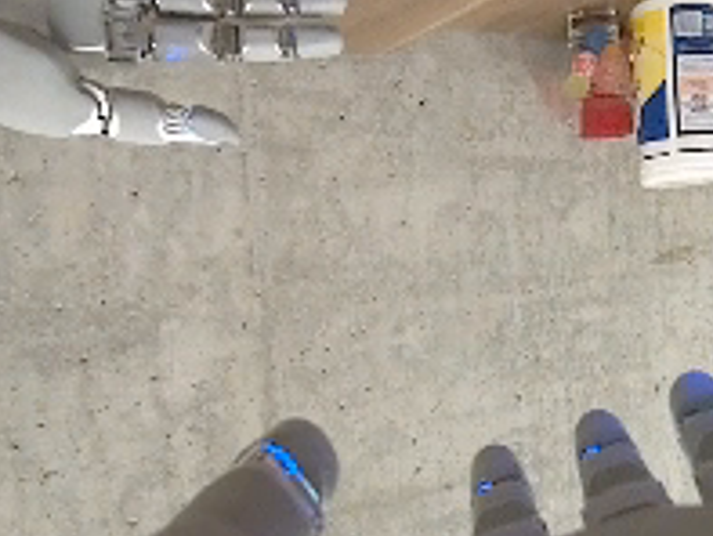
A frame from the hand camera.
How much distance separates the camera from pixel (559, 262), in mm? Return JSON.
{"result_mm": 1156}
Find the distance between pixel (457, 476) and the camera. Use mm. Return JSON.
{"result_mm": 1058}
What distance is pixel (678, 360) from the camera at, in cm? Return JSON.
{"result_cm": 127.0}
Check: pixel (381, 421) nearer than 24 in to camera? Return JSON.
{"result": false}
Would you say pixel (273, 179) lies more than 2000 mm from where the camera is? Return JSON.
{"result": false}
